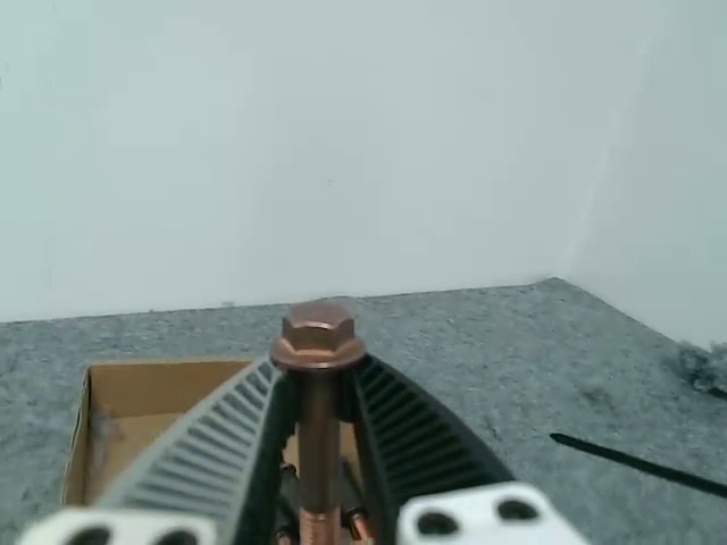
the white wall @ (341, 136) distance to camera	0.560 metres
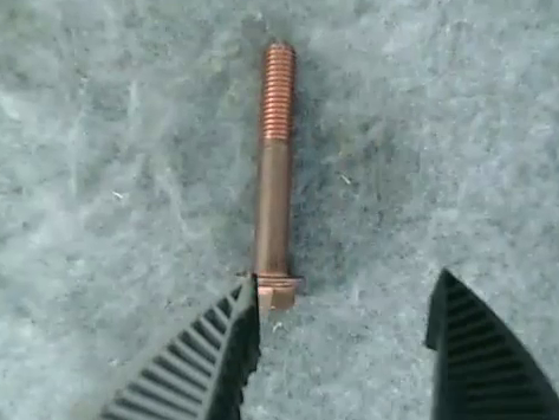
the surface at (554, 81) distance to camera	0.140 metres
